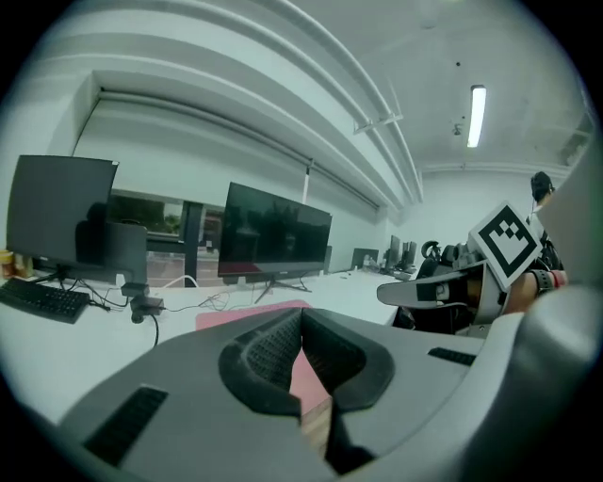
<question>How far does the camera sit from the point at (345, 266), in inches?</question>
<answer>73.7 in from the camera.</answer>
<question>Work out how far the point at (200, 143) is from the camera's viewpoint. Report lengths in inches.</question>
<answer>27.6 in.</answer>
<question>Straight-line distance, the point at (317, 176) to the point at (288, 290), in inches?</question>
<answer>It's about 45.8 in.</answer>
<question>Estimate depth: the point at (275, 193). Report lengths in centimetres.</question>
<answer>Approximately 110.9 cm.</answer>
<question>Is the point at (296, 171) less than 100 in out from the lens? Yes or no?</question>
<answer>Yes.</answer>
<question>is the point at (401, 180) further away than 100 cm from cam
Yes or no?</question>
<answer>Yes.</answer>
